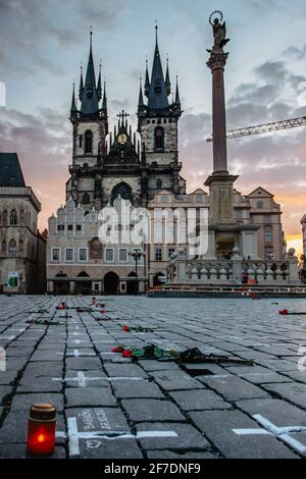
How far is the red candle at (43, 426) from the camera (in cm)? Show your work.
Opposite edges: (42, 403), (40, 455)
True span ≈ 22.1 cm
Span in the image = √((42 - 40)² + (455 - 403)²) = 52 px
Focal length ≈ 450 px
Depth = focal length · true span / span in the image = 450 · 22.1 / 52 = 191.2 cm
